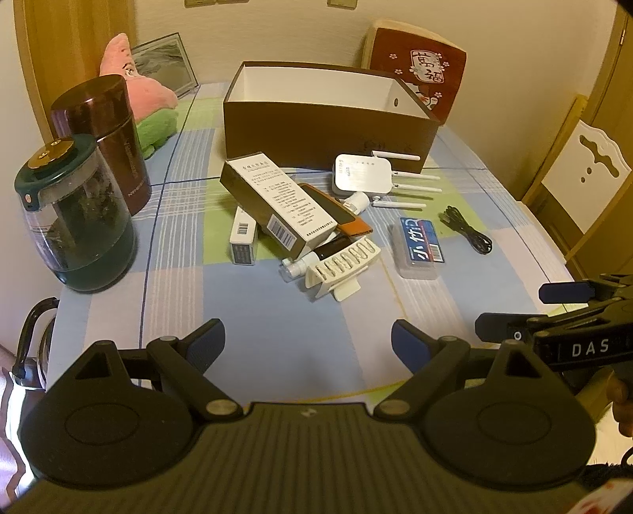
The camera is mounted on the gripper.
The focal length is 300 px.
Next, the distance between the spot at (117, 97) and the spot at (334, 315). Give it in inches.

14.6 in or so.

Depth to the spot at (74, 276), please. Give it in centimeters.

Looks like 24.6 cm.

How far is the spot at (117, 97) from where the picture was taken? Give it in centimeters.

The camera is 26.8 cm from the spot at (117, 97).

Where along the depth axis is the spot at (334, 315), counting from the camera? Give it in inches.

Roughly 12.2 in from the viewpoint.

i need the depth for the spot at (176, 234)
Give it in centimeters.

I'd say 36.4 cm.

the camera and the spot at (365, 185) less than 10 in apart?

no

